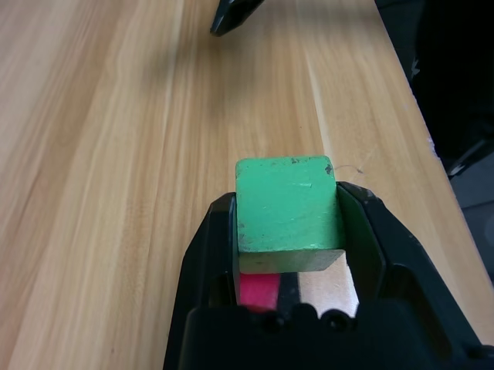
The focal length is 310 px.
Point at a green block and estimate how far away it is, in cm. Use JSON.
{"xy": [289, 219], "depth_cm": 12.3}
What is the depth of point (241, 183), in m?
0.131
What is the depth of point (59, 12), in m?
0.343
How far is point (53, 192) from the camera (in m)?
0.240
